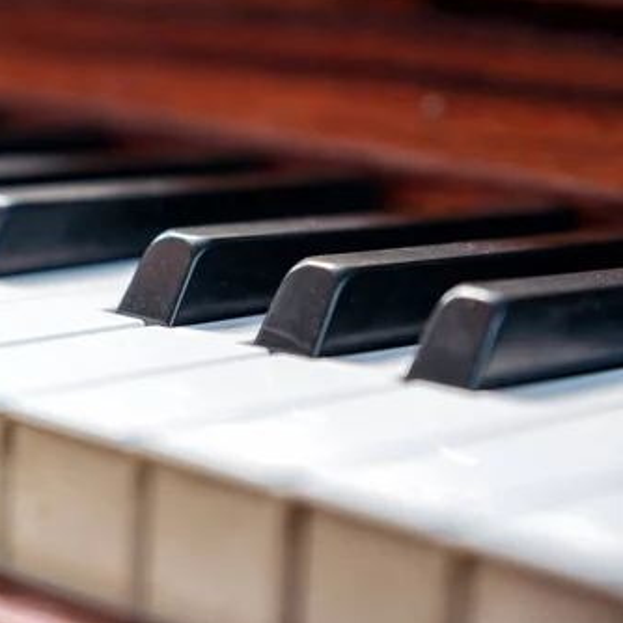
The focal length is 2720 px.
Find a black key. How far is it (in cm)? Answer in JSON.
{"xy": [278, 245], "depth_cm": 37.4}
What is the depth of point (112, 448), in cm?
30.3
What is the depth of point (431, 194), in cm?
43.3
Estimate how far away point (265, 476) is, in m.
0.29
